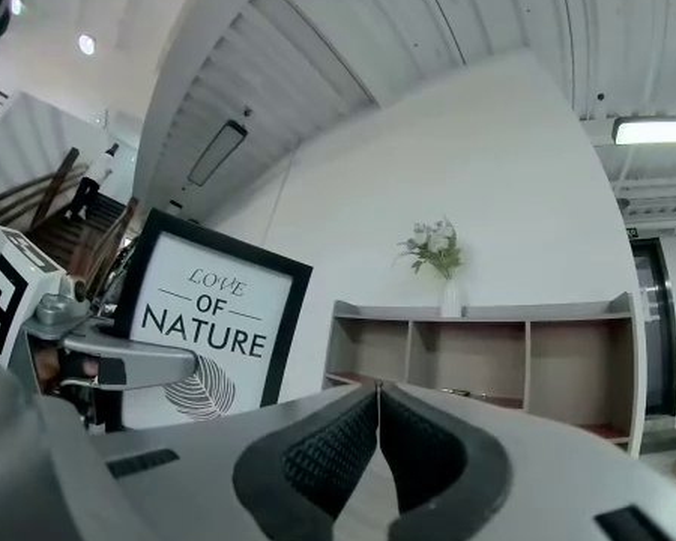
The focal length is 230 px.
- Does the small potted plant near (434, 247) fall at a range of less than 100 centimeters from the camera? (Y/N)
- Y.
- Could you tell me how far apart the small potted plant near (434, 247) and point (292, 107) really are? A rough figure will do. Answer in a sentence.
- The segment joining the small potted plant near (434, 247) and point (292, 107) has a length of 188 centimeters.
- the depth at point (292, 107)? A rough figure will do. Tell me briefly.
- Point (292, 107) sits 175 centimeters from the camera.
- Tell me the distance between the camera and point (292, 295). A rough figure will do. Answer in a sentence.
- From where the picture was taken, point (292, 295) is about 23 centimeters away.
